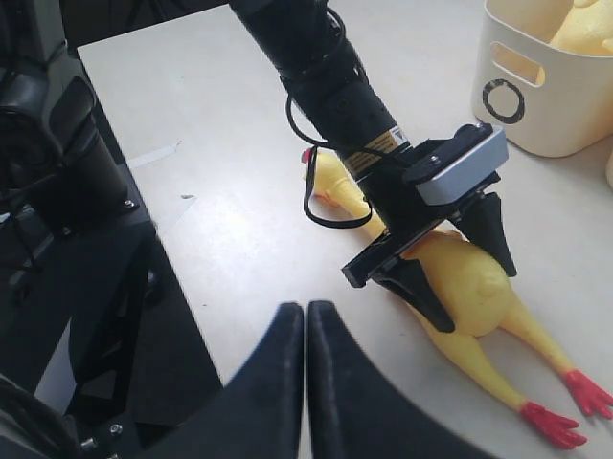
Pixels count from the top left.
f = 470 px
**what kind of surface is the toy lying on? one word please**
table

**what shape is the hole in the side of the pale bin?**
it's a wide slot with rounded ends.

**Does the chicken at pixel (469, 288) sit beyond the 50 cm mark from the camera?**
no

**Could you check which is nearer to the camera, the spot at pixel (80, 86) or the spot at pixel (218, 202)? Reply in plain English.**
Pretty sure it's the spot at pixel (80, 86).

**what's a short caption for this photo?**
robot arm gripping a rubber chicken

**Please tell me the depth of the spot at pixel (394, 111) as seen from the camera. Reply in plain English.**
Somewhere near 66.2 cm.

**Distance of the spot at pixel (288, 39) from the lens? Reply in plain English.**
31.6 cm.

